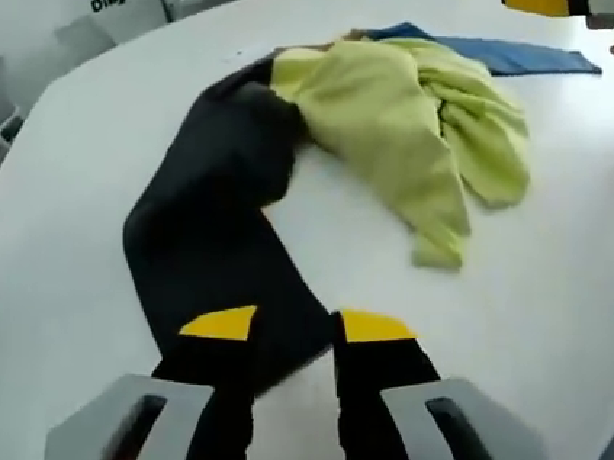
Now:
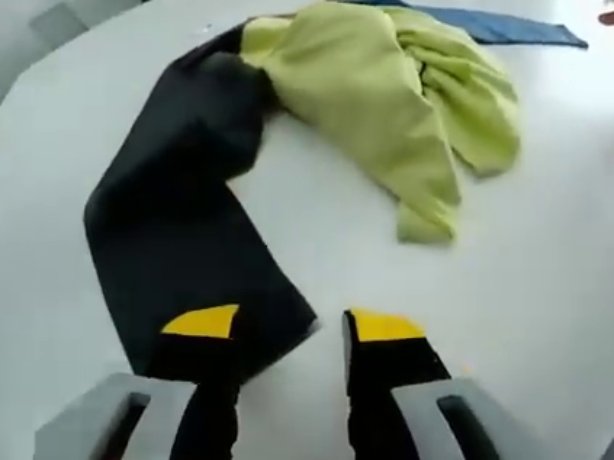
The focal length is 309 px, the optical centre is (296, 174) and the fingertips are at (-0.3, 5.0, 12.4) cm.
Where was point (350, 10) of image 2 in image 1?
[376, 51]
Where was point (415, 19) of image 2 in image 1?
[437, 56]
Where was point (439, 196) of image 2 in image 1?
[451, 227]
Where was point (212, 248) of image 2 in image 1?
[247, 269]
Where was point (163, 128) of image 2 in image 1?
[199, 156]
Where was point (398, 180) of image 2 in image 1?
[415, 212]
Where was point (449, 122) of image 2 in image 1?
[463, 157]
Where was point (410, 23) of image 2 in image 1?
[431, 61]
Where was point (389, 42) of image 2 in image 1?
[412, 86]
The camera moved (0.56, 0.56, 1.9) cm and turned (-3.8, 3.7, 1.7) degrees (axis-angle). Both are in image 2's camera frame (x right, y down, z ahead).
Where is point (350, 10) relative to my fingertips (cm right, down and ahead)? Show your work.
Same point in image 1: (376, 51)
Lens distortion: too large to triangulate
Depth by eye ≈ 18.5 cm
Right of the camera ≈ 3.6 cm
Down from the camera ≈ -11.0 cm
Offset = (right, down, depth) - fingertips = (3.6, -11.0, 18.5) - (-0.3, 5.0, 12.4) = (3.9, -16.0, 6.1) cm
Is that point where the fingertips would close? no
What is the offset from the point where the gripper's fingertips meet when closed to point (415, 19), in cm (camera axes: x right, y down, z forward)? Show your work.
Same point in image 1: (437, 56)
Lens distortion: too large to triangulate
Depth by eye ≈ 24.6 cm
Right of the camera ≈ 11.1 cm
Down from the camera ≈ -14.4 cm
Offset = (right, down, depth) - fingertips = (11.1, -14.4, 24.6) - (-0.3, 5.0, 12.4) = (11.4, -19.4, 12.2) cm
Is that point where the fingertips would close? no
